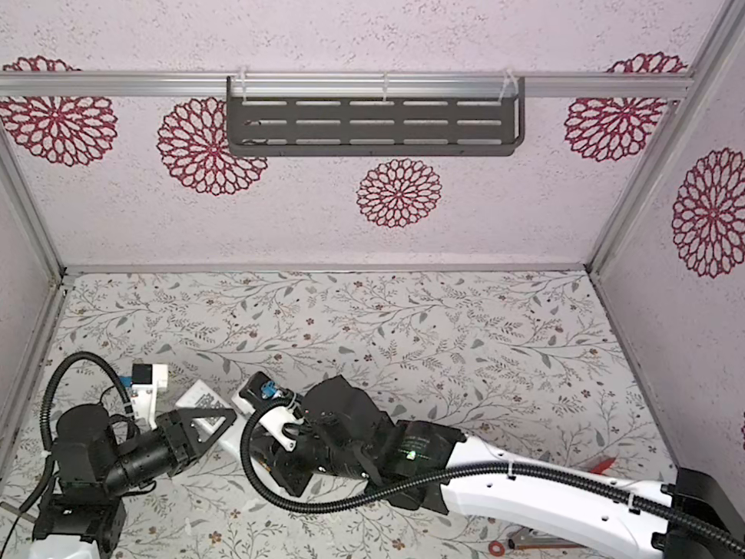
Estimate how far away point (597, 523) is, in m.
0.46
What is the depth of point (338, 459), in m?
0.62
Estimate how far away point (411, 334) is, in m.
1.13
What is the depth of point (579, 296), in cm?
119.6
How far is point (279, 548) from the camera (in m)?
0.86
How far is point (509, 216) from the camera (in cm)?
119.4
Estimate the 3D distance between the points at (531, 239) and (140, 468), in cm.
95.2
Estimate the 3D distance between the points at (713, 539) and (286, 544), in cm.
58.3
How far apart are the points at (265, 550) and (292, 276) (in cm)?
58.0
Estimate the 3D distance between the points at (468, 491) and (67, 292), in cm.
98.6
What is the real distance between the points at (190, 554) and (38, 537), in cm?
31.7
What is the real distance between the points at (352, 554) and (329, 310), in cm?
48.7
